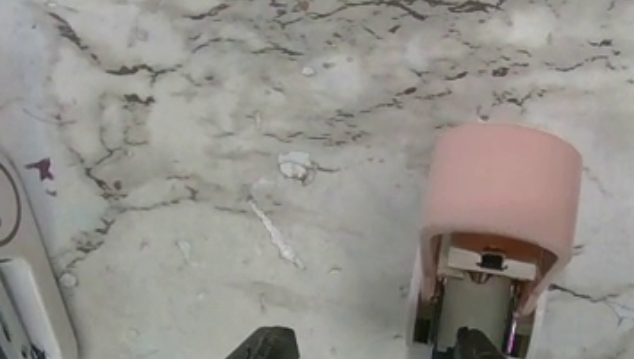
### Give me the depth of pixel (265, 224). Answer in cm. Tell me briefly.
Somewhere near 18.3 cm.

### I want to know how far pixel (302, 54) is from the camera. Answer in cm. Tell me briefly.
17.1 cm from the camera.

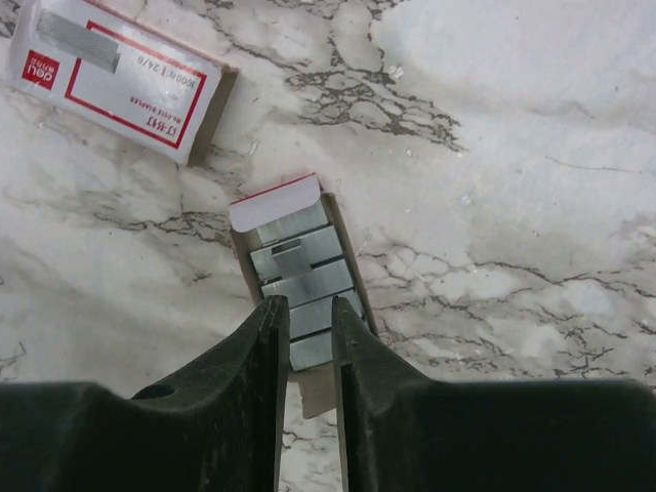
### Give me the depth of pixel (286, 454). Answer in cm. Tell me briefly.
Somewhere near 20.0 cm.

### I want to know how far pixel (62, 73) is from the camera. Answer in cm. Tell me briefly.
14.8 cm from the camera.

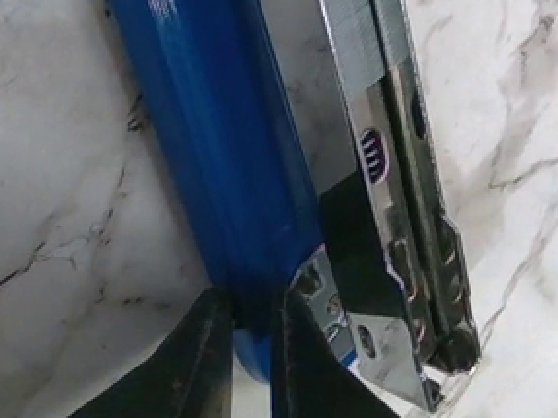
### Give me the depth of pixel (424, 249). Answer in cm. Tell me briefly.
Somewhere near 13.8 cm.

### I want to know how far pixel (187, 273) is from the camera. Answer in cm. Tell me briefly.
15.1 cm from the camera.

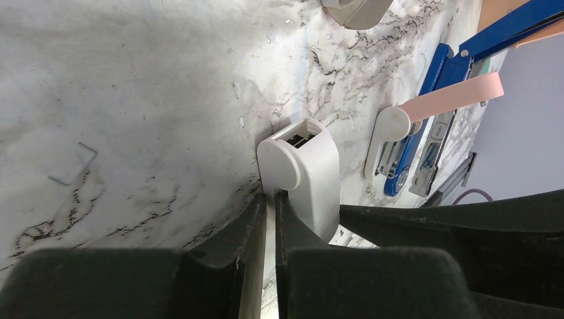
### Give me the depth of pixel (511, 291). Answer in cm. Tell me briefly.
Somewhere near 11.9 cm.

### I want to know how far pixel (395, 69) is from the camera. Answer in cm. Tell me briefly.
21.4 cm from the camera.

